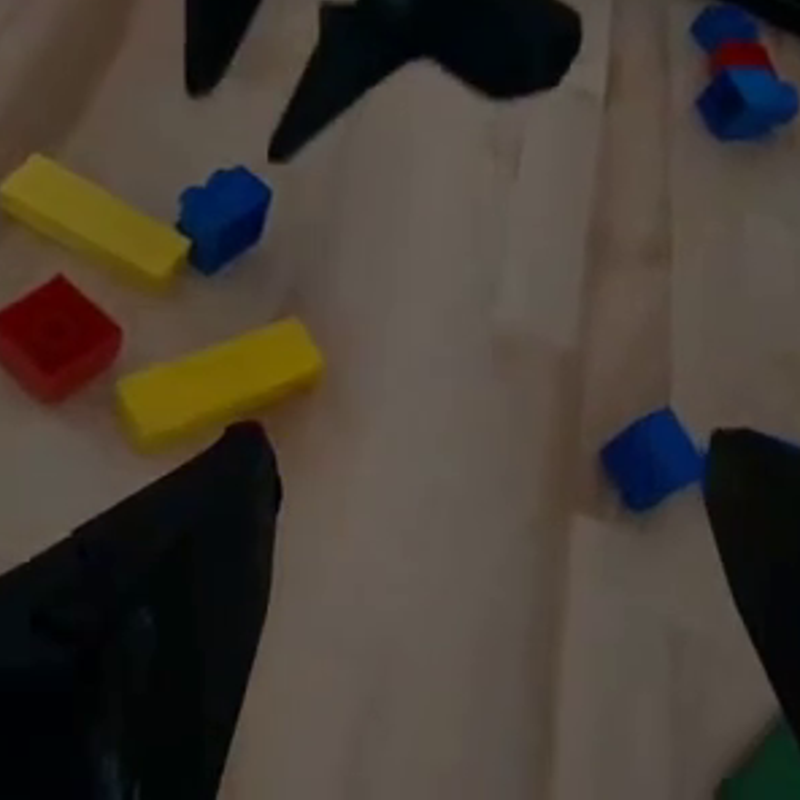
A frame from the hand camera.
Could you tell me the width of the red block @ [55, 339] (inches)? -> 1.4 inches
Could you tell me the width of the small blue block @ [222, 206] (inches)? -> 1.4 inches
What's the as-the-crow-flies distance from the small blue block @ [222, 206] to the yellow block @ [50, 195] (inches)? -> 2.6 inches
